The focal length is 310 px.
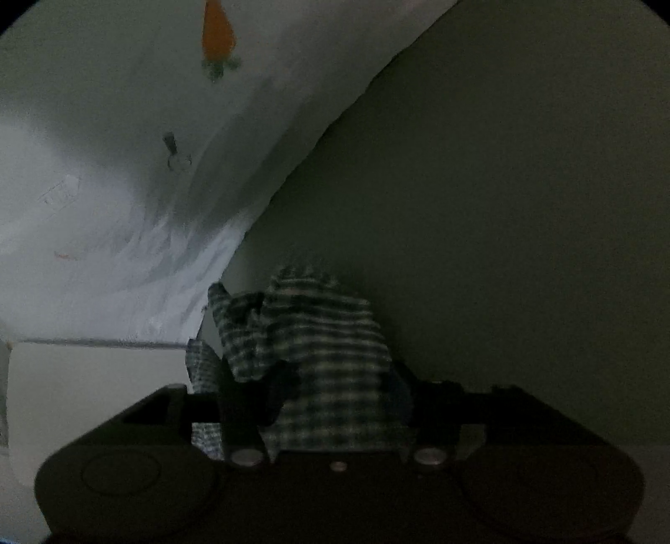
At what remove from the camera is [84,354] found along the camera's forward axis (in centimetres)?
55.2

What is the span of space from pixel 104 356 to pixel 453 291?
0.789 m

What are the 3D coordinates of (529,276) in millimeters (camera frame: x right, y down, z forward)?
(88, -7, 128)

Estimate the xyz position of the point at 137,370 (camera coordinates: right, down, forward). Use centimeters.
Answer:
(-51.4, 20.0, 63.9)

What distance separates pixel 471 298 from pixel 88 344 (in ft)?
2.658

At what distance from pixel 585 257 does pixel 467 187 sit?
0.079 meters

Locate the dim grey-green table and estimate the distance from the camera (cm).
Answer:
(503, 209), 14.1 cm

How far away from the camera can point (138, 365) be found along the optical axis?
644mm

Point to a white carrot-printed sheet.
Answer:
(126, 209)

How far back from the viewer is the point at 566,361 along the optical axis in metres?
0.107

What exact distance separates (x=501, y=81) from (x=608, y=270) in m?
0.124

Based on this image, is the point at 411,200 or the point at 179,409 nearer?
the point at 179,409

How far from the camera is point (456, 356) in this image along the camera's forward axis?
0.514ft

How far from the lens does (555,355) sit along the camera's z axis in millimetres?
112

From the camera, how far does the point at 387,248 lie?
0.208m

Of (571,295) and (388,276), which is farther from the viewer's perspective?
(388,276)

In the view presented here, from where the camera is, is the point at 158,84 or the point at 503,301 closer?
the point at 503,301

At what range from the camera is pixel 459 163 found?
16.3 centimetres

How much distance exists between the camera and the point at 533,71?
118 mm
